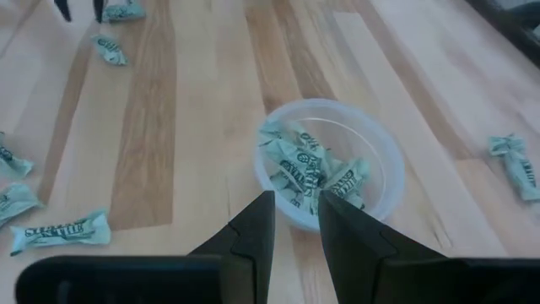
Input: Seen from the camera, to align the gripper with the translucent whitish cup, should I move the gripper left or right?
Output: right
Input: Swiping the translucent whitish cup toward the gripper: right or left, from the camera's view?
Output: left
